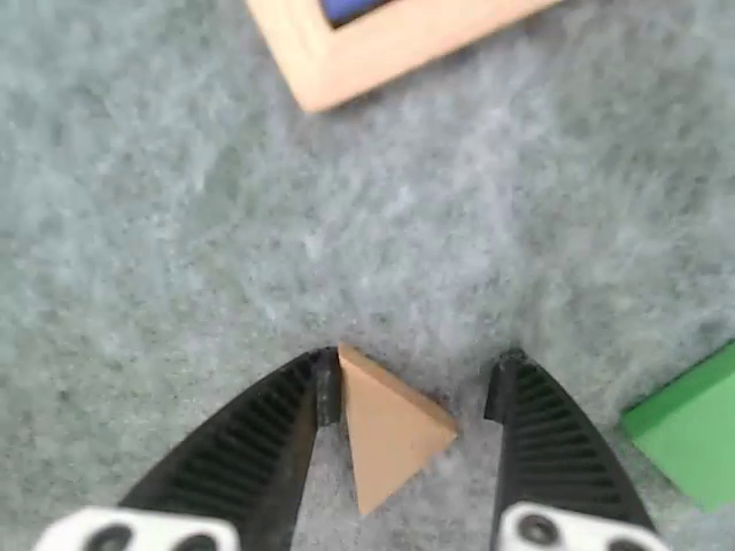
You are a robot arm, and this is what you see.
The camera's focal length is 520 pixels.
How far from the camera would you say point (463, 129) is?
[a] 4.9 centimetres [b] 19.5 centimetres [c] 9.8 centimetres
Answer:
[c]
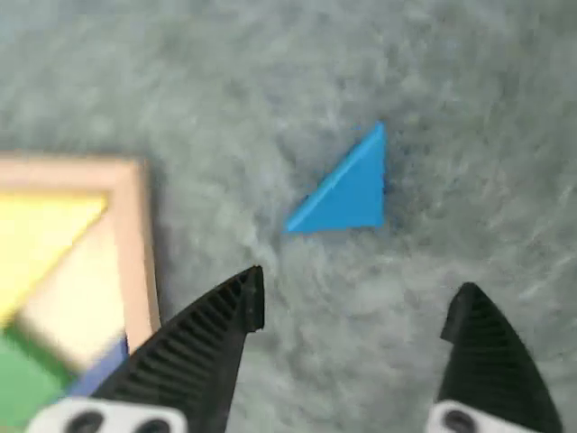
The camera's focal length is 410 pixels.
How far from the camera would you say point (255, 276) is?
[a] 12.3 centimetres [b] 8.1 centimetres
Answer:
[a]
